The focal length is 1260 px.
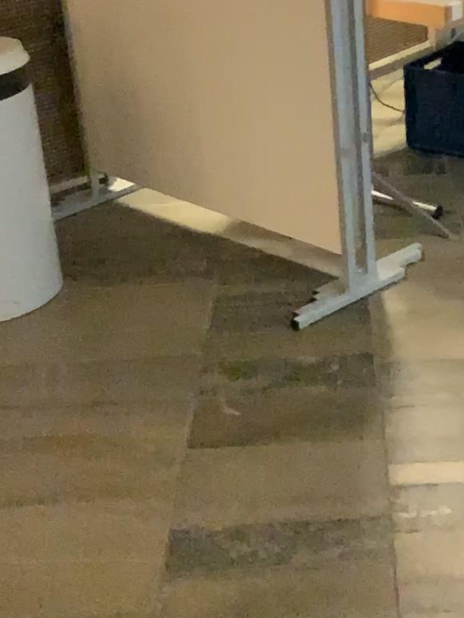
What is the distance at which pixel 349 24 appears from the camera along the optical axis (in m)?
3.23

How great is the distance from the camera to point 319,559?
252 centimetres

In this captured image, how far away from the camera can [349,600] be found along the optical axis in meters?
2.40

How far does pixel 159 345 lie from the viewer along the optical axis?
3.40 meters

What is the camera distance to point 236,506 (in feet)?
8.89

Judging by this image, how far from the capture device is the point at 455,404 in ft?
9.75

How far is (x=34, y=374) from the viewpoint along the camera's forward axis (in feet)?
10.9

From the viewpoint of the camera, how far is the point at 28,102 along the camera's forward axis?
3538 mm

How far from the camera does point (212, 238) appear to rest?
13.0ft
